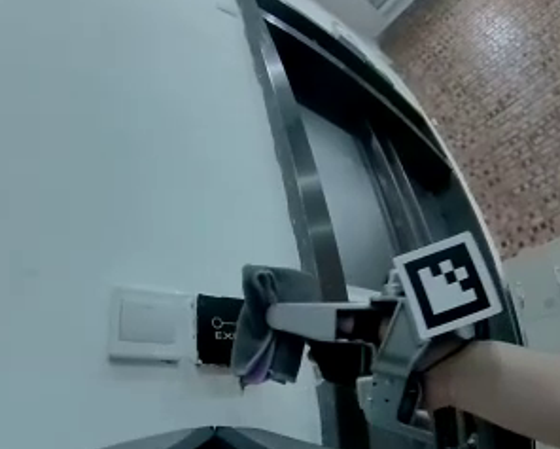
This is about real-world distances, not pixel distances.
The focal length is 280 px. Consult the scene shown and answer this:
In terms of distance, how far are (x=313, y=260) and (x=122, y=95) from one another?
1.426 feet

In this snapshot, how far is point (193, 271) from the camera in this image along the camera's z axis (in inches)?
14.24

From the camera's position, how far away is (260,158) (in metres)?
0.585

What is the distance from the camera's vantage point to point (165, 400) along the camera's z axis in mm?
256

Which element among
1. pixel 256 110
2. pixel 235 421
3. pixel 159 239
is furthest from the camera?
pixel 256 110

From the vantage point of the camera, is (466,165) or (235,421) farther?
(466,165)

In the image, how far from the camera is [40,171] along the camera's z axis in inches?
11.22

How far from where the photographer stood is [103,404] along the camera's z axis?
21.3cm

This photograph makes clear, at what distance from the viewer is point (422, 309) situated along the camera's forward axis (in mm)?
203

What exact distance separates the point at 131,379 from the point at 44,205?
23.1 centimetres

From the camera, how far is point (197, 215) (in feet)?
1.356

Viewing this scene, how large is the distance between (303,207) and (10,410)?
514mm

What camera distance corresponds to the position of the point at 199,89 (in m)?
0.585

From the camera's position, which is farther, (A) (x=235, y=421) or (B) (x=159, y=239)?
(B) (x=159, y=239)

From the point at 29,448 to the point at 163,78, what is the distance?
0.635 metres

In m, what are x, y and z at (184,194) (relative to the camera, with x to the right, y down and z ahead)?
(-0.142, -0.048, 0.416)

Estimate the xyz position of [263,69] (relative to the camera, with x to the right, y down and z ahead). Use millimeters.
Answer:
(-33, -444, 789)

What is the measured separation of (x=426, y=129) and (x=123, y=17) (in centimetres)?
226.7

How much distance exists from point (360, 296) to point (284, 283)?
0.696m

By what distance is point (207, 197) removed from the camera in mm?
442

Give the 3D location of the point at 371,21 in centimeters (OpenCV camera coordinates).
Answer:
(125.8, -262.2, 343.7)

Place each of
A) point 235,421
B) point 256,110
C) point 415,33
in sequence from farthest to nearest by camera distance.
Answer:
1. point 415,33
2. point 256,110
3. point 235,421

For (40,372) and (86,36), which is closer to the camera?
(40,372)
